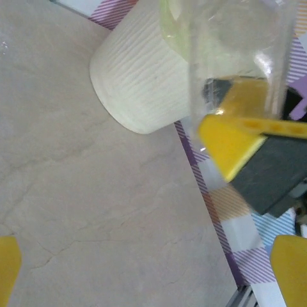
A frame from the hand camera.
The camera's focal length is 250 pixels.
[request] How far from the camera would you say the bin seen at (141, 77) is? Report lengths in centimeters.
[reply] 42.6 centimeters
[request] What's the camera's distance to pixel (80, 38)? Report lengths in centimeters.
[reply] 52.0 centimeters
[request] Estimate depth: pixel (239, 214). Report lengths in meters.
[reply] 0.681 meters
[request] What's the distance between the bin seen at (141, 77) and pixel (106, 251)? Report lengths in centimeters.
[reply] 28.4 centimeters
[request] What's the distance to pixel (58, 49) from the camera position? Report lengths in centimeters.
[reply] 45.5 centimeters
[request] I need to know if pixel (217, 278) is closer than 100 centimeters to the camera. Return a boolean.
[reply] true
